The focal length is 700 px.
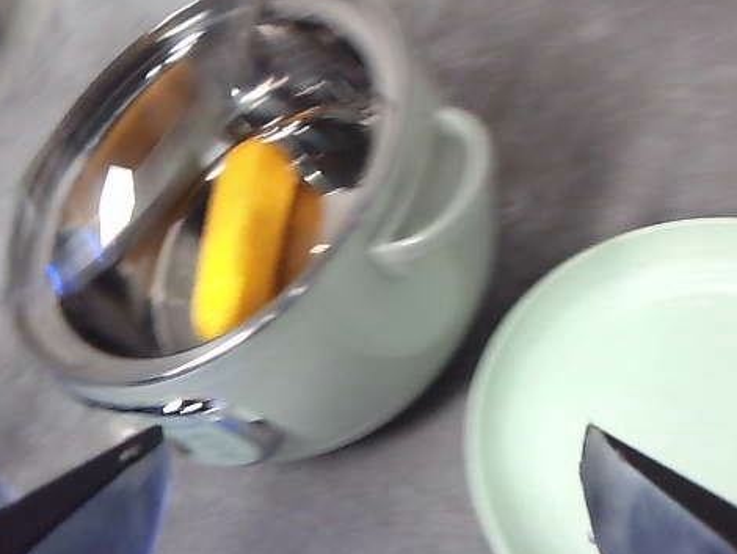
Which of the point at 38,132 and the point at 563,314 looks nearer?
the point at 563,314

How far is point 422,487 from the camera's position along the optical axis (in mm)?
363

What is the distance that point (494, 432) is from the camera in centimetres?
34.0

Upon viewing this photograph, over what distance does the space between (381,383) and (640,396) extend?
4.76 inches

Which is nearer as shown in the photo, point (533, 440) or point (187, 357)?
point (187, 357)

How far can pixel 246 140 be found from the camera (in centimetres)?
45.6

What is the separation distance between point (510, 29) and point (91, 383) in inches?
13.85

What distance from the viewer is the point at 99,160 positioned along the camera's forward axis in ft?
1.38

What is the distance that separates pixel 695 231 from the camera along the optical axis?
1.084 ft

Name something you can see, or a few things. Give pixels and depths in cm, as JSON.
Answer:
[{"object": "open steamer", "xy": [334, 341], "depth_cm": 30.2}]

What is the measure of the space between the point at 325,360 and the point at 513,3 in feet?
1.04

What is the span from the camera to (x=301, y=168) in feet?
1.48

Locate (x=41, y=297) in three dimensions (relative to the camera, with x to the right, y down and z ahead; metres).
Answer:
(-0.169, 0.011, 0.370)

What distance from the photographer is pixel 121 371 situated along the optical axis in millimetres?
309

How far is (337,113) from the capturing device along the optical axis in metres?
0.43

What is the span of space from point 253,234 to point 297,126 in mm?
92

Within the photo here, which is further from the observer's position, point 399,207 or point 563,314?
point 563,314

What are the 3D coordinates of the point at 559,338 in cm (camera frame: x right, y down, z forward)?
(9.6, 3.1, 35.3)
